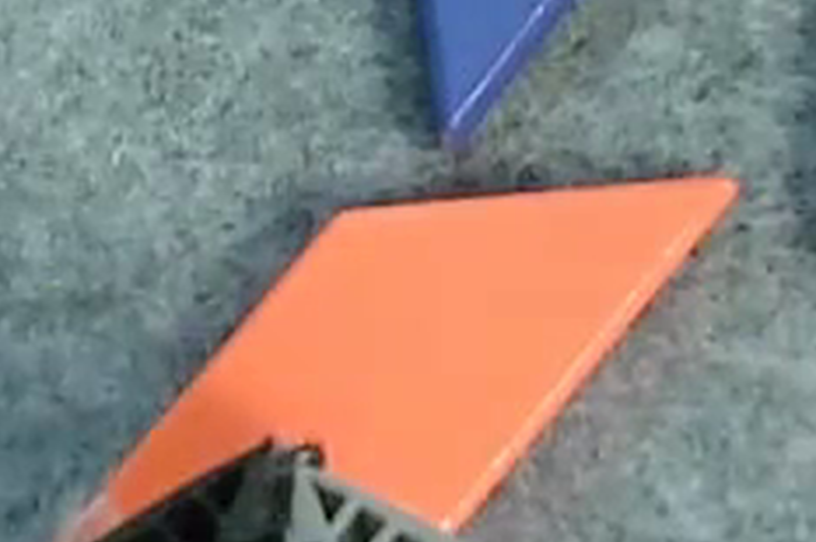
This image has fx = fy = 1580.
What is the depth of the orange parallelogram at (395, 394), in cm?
13.3
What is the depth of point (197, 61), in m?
0.147
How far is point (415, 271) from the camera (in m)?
0.133
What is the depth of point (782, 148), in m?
0.140
